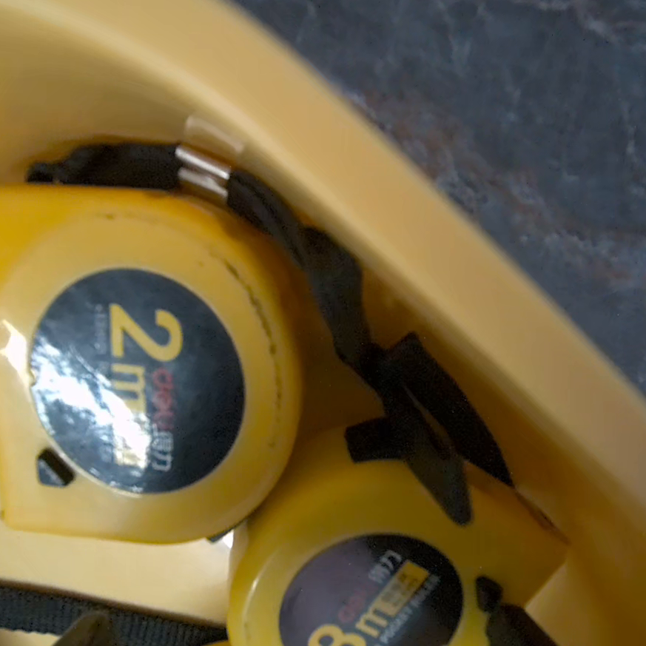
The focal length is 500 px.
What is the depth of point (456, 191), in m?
0.099
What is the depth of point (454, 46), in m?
0.091
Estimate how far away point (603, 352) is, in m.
0.108
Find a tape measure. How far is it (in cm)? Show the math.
Position in the image: (141, 362)
Edge pixels: (139, 190), (139, 541)
Apparent size = 541 - 190 = 351 px
True size ~ 5.4 cm
Distance = focal length * true size / apparent size = 500 * 5.4 / 351 = 7.7 cm
